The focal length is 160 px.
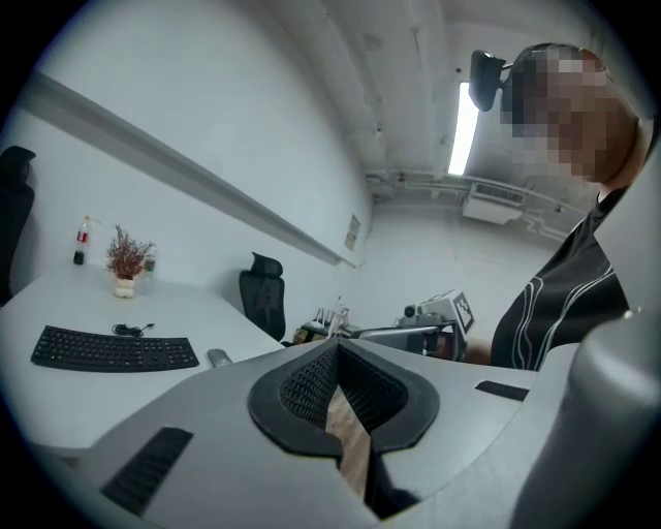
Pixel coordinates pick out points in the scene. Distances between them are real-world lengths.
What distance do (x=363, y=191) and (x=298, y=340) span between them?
2.612 meters

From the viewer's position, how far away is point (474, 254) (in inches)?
88.63

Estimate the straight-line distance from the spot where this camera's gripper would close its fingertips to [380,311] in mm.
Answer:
2947

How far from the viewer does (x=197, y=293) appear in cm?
77.9

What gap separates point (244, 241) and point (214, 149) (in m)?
0.717

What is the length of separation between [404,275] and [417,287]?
33.2cm

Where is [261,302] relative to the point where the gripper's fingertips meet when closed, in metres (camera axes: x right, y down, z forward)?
(-0.543, 0.233, 0.947)

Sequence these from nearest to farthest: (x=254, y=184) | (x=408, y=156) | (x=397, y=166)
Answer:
(x=254, y=184), (x=408, y=156), (x=397, y=166)

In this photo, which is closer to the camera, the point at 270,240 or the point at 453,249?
the point at 270,240

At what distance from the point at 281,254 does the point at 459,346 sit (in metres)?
1.586

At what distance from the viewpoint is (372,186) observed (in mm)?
2820

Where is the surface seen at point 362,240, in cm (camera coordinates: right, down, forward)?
(51.4, -44.1, 295.6)

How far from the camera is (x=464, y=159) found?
53.09 inches

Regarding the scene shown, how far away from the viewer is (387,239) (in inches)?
117.98

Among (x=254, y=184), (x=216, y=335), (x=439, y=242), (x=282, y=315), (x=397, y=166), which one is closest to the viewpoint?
(x=216, y=335)

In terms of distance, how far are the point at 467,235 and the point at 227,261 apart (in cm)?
355.7

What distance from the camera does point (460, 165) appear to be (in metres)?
1.459

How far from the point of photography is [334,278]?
2.615 metres

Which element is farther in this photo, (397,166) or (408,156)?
(397,166)

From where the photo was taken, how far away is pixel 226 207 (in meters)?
0.993

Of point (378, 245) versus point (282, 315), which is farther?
point (378, 245)

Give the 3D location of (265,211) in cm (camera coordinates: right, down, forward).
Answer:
(-59.0, -44.1, 122.6)

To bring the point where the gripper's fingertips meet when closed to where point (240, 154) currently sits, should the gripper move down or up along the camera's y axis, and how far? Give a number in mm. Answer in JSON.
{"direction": "up", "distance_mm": 802}

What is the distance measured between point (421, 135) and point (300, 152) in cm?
163.1

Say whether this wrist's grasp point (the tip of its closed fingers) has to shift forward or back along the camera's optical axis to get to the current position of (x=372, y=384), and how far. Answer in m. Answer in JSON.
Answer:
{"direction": "back", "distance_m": 0.039}

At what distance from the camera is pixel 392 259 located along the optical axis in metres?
2.884

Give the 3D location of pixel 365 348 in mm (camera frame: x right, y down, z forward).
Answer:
(20, 57, 96)
